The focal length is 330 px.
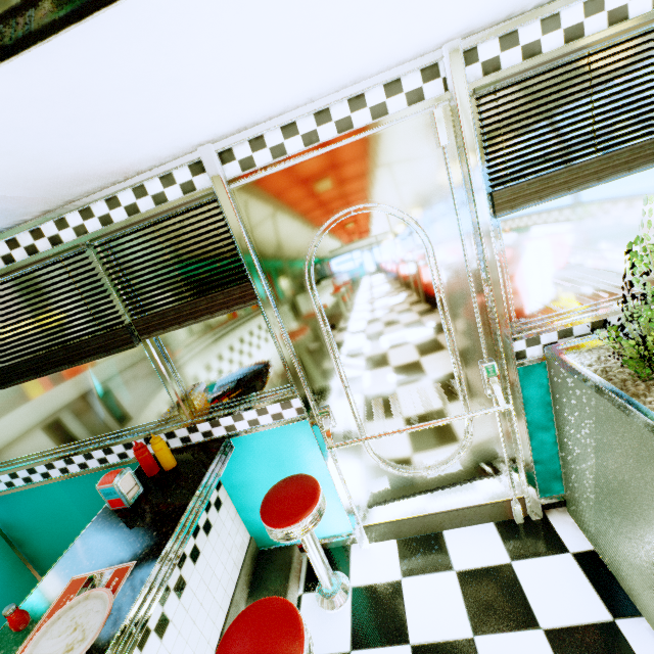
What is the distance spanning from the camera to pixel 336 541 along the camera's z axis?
239 cm

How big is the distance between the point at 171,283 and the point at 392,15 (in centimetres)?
150

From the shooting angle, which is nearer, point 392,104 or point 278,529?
point 392,104

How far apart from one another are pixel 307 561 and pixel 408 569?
738 millimetres

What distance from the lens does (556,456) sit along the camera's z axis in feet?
6.68

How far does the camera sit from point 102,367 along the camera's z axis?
2098 mm

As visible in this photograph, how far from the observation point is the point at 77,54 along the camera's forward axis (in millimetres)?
747

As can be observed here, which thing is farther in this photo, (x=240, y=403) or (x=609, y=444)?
(x=240, y=403)

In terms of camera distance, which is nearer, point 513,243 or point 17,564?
point 513,243

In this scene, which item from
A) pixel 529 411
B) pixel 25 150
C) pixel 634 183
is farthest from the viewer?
pixel 529 411

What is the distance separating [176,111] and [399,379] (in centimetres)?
165

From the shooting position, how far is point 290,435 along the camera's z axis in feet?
6.97

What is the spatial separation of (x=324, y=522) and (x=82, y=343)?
1983 millimetres

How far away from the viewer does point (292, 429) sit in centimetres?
211

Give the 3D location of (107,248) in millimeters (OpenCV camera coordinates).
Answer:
(-1172, -418, 1749)

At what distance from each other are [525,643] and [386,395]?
135 cm

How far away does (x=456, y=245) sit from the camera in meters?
1.65

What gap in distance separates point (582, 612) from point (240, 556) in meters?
1.95

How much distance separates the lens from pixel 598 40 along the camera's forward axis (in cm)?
132

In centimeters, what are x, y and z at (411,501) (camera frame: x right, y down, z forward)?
(57, 117, 221)

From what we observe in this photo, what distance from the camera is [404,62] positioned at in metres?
1.44

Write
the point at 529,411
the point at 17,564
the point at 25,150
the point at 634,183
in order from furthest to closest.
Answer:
the point at 17,564 > the point at 529,411 > the point at 634,183 > the point at 25,150

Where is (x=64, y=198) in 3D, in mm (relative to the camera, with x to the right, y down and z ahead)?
(-1324, -648, 1651)
